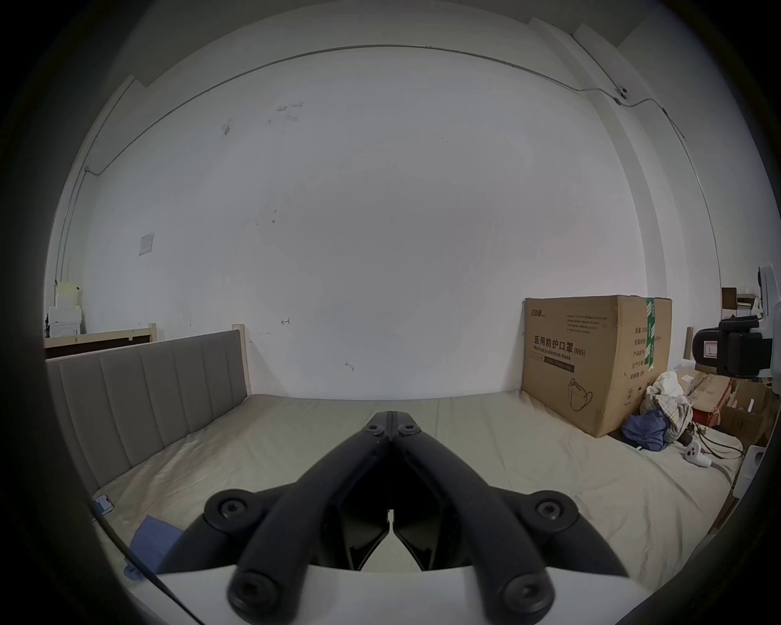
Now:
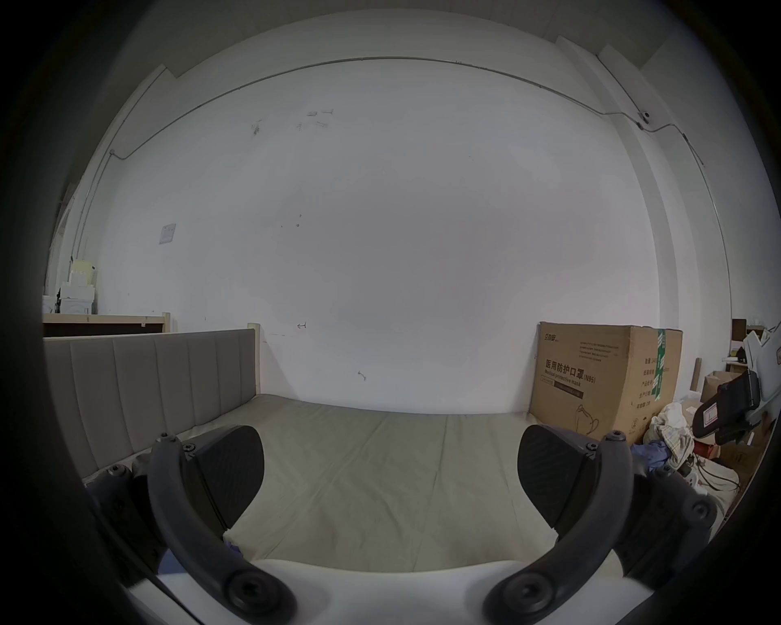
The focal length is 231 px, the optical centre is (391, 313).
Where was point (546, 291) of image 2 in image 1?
[529, 267]
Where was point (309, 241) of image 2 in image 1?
[286, 236]
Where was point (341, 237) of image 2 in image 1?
[317, 229]
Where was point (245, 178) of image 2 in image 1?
[218, 179]
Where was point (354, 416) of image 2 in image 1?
[345, 407]
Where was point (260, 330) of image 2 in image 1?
[244, 330]
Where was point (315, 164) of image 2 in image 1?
[287, 158]
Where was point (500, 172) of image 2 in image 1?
[474, 152]
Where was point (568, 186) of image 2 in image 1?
[545, 162]
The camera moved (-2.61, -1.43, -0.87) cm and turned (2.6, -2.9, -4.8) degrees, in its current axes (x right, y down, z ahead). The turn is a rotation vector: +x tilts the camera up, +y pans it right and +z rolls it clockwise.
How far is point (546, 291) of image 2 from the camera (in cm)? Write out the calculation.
Match in image 1: (529, 267)
Lens distortion: too large to triangulate
Depth by eye ≈ 109.2 cm
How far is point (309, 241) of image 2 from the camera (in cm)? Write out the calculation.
Match in image 1: (286, 236)
Lens distortion: too large to triangulate
Depth by eye ≈ 115.3 cm
